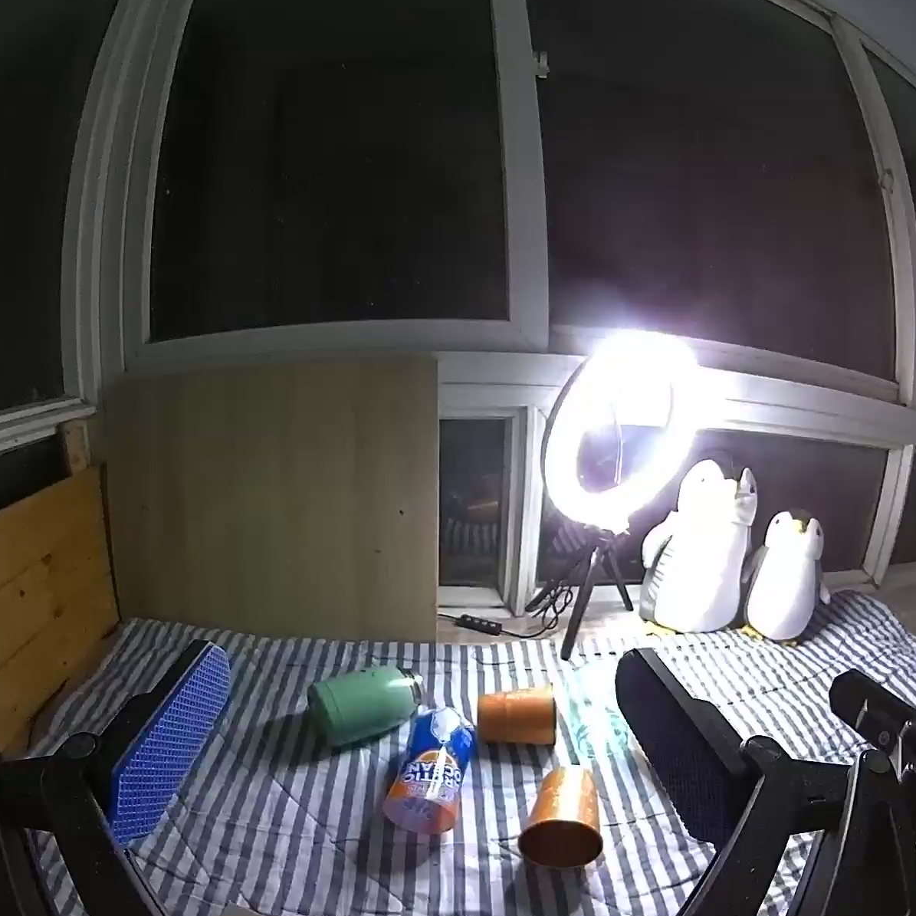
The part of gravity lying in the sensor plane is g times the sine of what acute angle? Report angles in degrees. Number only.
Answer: 77
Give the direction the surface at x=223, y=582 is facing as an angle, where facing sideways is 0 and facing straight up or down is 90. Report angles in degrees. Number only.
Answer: 13
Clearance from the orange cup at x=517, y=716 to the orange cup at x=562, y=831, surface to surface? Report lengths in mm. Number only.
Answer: 71
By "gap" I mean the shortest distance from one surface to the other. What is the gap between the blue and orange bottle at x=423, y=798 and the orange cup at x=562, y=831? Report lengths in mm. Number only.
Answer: 59
